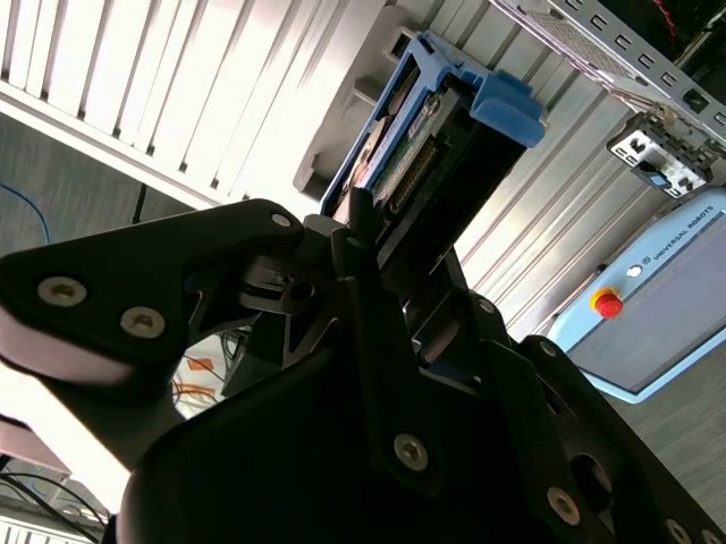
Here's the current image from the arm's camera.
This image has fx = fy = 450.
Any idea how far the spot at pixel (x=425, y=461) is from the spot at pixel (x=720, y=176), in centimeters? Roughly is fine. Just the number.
62
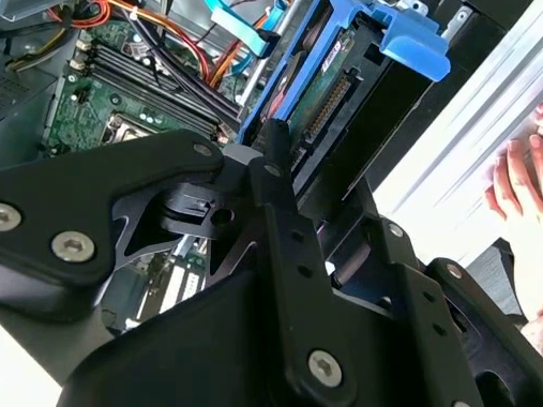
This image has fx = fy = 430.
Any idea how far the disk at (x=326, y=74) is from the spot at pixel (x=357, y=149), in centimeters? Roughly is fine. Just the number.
3
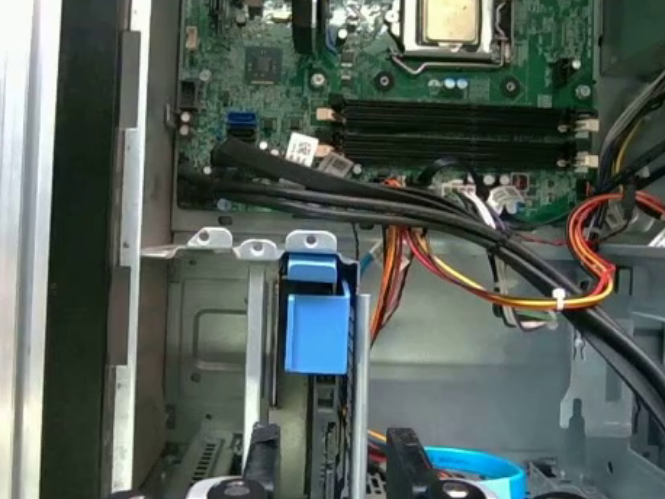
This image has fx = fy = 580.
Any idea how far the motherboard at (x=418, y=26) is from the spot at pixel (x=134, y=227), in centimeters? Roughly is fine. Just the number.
22
